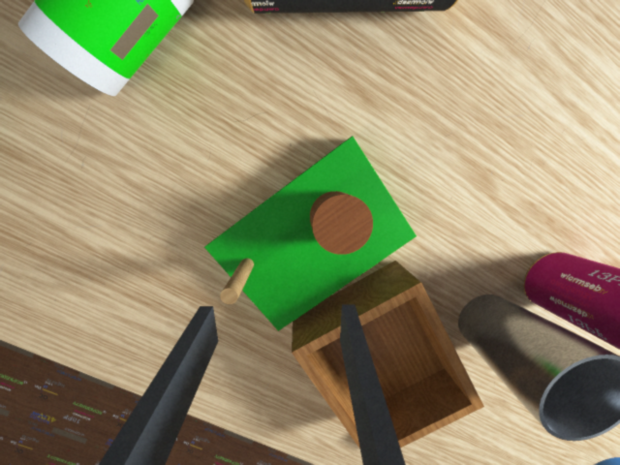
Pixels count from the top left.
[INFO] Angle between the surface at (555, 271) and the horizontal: 90 degrees
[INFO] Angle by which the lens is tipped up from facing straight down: 13 degrees
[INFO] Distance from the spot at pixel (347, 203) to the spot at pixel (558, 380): 215 millimeters
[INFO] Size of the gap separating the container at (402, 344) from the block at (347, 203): 6 millimeters
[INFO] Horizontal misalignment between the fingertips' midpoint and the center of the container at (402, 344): 127 millimeters
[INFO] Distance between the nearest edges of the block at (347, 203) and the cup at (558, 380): 93 millimeters
